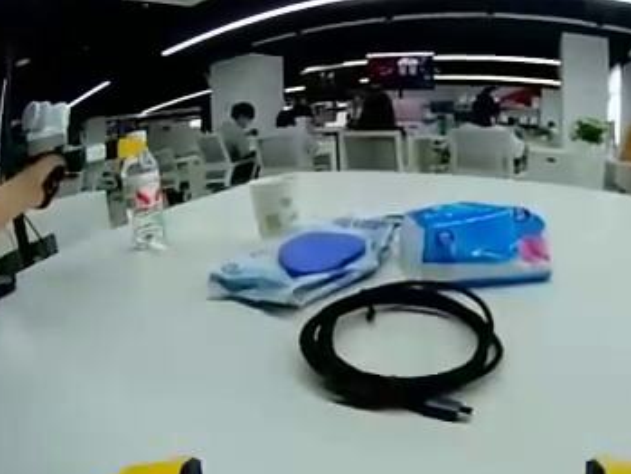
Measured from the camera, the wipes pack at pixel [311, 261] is 38.8 cm away.
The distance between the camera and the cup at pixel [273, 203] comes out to 48.7 cm.
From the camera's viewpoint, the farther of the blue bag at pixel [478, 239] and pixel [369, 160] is pixel [369, 160].
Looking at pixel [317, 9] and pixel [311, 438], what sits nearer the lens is pixel [311, 438].
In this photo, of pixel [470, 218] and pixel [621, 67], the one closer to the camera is pixel [470, 218].
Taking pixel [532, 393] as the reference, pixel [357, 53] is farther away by 476.3 cm.
